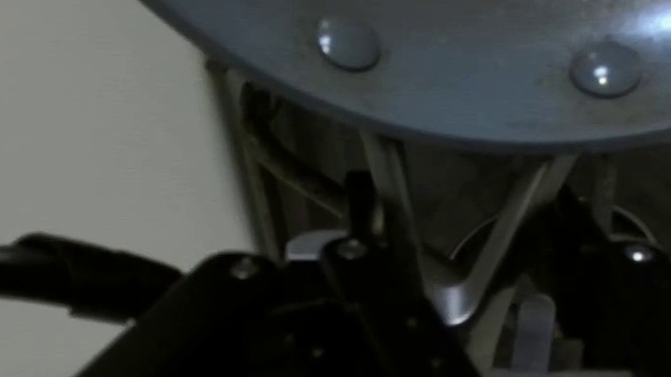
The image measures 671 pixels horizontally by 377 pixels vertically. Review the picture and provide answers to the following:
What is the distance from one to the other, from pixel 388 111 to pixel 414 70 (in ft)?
0.040

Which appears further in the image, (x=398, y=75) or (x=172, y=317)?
(x=398, y=75)

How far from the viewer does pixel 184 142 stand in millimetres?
231

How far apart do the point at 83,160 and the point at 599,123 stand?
169 mm

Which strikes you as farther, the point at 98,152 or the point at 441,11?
the point at 98,152

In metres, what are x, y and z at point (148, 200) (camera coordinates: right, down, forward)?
(-0.065, 0.004, 0.244)

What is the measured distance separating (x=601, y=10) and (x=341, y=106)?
0.062 m

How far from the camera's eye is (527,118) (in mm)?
139

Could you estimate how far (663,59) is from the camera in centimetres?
14.2

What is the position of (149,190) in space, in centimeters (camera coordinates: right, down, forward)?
(-6.4, 0.1, 24.2)

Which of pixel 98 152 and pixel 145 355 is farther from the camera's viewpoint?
pixel 98 152

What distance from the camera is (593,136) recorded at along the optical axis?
5.33 inches

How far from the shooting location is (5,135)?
232mm

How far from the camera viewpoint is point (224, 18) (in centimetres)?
13.3

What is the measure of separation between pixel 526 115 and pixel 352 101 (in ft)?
0.115

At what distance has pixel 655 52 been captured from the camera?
144 millimetres

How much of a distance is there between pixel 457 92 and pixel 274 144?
3.19 inches

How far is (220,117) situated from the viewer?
22.5 cm

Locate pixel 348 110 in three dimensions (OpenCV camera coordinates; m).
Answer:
(0.003, -0.015, 0.136)

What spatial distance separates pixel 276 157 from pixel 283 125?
0.016 m

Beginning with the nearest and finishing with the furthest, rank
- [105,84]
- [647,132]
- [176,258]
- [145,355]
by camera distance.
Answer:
[145,355]
[647,132]
[105,84]
[176,258]

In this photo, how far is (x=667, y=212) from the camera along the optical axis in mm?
231

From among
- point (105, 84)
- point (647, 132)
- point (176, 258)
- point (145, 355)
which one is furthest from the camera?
point (176, 258)
